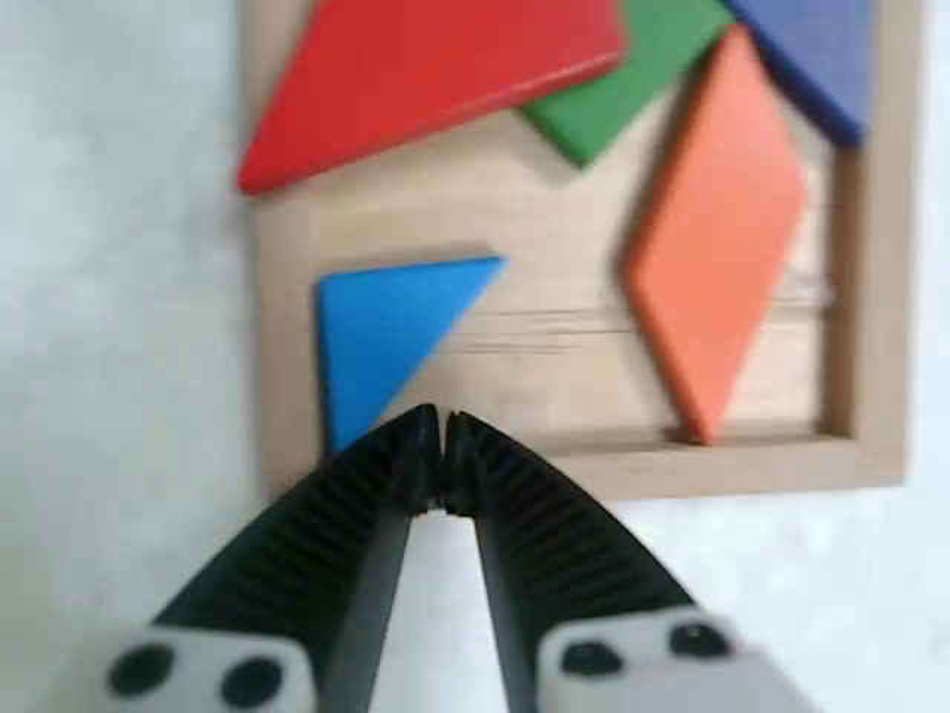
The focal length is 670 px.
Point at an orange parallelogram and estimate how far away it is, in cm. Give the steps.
Position in the image: (720, 236)
Opposite edges: (642, 205), (785, 262)
Apparent size = sqrt((785 - 642)**2 + (262 - 205)**2) = 154 px
Physical size ~ 3.0 cm
Depth = focal length * physical size / apparent size = 670 * 3.0 / 154 = 13.1 cm
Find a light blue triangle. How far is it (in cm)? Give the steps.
Position in the image: (383, 334)
Opposite edges: (321, 277), (422, 362)
Apparent size = sqrt((422 - 321)**2 + (362 - 277)**2) = 132 px
Physical size ~ 2.6 cm
Depth = focal length * physical size / apparent size = 670 * 2.6 / 132 = 13.2 cm
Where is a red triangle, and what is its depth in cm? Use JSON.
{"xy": [432, 73], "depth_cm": 12.3}
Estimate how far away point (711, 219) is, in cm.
12.9
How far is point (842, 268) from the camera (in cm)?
13.6
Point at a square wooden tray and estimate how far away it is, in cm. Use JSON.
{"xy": [869, 296], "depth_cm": 13.2}
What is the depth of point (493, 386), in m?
0.138
